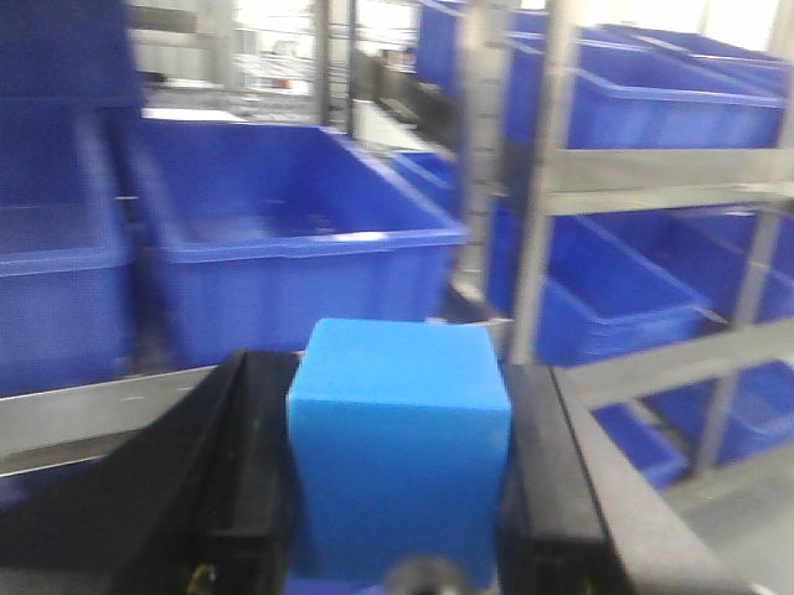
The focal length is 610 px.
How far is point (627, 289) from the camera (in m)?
1.229
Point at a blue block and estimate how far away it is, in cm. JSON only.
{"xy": [401, 403], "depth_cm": 9.0}
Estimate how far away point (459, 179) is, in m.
0.949
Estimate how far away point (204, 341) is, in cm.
69.1
